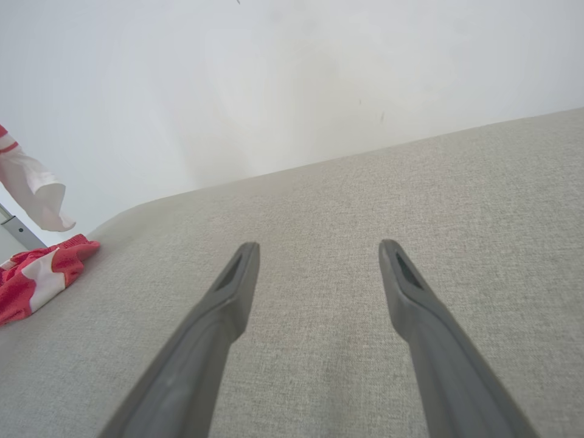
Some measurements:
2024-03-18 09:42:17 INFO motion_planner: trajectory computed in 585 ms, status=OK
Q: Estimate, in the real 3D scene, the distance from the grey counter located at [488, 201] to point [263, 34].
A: 50.0 cm
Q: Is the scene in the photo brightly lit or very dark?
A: Brightly lit
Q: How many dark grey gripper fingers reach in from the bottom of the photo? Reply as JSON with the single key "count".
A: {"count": 2}
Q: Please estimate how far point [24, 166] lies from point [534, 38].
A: 67.5 cm
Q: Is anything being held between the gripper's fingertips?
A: No, there is nothing between the fingertips.
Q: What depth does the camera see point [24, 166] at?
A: 32.9 cm
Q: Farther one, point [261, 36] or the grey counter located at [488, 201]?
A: point [261, 36]
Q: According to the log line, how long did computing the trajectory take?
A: 585 ms
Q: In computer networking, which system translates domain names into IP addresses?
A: DNS (Domain Name System)
